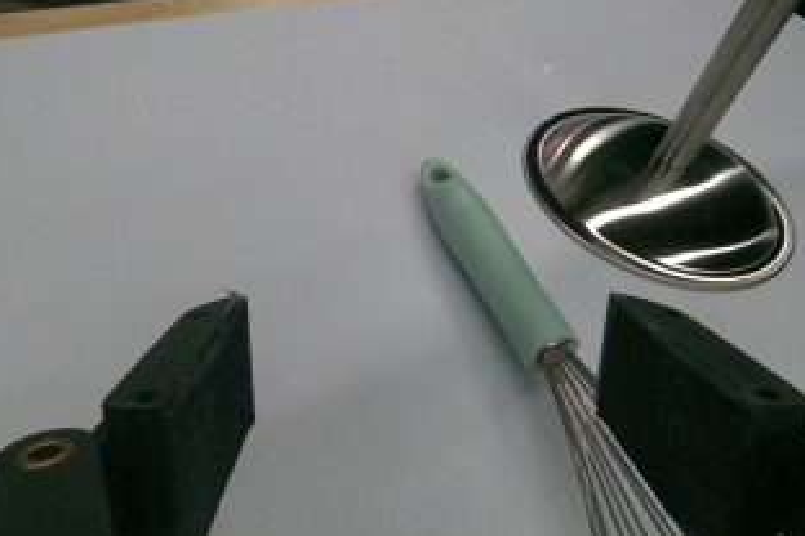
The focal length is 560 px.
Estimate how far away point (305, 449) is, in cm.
19.2
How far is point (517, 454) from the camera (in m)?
0.200
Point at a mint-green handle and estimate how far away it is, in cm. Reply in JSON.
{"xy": [494, 264], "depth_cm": 22.8}
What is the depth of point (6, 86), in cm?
30.4
